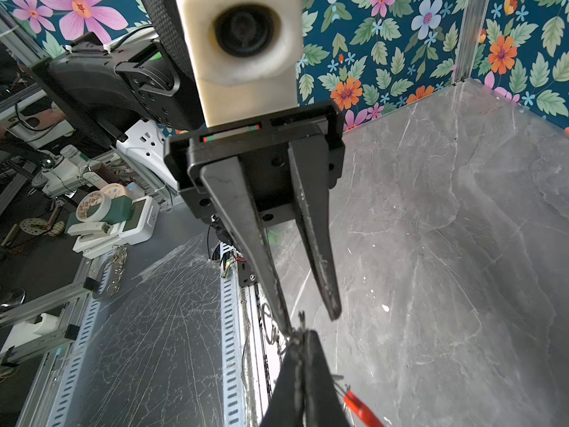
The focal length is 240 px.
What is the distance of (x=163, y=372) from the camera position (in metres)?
0.499

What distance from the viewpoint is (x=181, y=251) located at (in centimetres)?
67.1

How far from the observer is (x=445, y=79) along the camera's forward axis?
73.9 centimetres

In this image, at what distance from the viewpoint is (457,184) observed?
502 millimetres

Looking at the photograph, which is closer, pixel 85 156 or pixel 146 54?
pixel 146 54

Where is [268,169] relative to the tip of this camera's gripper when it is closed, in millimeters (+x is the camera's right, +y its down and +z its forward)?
(-15, -70, 39)

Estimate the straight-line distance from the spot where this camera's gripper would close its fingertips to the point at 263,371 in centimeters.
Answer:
40.6

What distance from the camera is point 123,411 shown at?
1.593ft

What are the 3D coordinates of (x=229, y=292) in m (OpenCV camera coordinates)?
(-0.117, 0.164, 0.549)

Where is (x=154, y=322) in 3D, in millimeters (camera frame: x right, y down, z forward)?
(-288, 228, 572)

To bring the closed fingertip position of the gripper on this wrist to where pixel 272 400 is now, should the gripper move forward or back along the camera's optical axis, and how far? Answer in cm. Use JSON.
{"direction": "back", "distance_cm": 3.2}

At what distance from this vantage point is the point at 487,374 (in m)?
0.327

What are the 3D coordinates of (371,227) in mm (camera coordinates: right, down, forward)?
(195, 29, 518)

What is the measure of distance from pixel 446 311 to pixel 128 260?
78.4cm

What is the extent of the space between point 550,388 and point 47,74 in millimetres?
719

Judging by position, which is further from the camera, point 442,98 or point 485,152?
point 442,98

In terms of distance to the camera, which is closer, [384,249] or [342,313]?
[342,313]

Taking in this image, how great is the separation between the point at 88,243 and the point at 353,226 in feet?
2.446

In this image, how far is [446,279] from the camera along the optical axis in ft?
1.348

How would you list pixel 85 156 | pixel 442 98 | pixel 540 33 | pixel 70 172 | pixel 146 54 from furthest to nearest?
pixel 70 172, pixel 85 156, pixel 442 98, pixel 540 33, pixel 146 54

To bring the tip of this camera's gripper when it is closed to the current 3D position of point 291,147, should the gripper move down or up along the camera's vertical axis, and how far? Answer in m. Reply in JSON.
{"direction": "up", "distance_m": 0.078}

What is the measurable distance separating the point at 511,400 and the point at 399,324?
157 mm

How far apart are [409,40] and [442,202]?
46.6 centimetres

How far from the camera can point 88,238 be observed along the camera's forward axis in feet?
2.428

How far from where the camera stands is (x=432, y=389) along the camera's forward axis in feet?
1.120

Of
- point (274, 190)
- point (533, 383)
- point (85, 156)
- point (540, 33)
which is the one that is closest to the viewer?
point (274, 190)

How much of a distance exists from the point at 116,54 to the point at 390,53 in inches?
27.27
